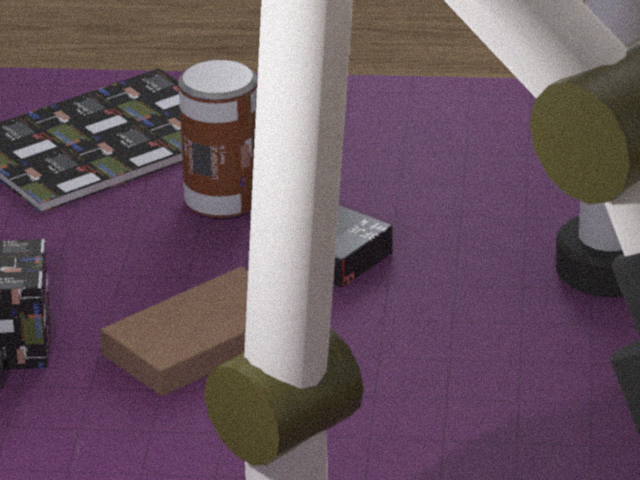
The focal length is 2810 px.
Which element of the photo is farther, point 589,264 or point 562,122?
point 589,264

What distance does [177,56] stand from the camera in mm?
4238

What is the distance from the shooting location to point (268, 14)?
1652mm

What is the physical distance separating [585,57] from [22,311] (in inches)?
29.80

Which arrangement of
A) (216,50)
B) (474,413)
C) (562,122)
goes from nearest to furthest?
(562,122)
(474,413)
(216,50)

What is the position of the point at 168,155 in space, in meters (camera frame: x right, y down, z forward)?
(-0.133, -0.074, 2.454)

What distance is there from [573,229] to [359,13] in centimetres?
210.0

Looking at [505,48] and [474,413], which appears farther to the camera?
[474,413]

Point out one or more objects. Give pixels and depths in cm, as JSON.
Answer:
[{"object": "box", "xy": [182, 334], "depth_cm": 218.0}]

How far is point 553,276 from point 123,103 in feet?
1.542

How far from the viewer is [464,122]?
251.5cm

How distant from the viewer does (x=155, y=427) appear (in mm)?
2115

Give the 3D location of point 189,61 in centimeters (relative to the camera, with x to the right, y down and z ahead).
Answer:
(-19.6, -26.9, 422.3)

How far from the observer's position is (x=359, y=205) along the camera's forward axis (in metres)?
2.393

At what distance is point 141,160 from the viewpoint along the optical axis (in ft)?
8.028

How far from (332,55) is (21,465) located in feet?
1.801

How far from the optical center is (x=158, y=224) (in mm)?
2372

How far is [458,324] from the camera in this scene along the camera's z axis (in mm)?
2230
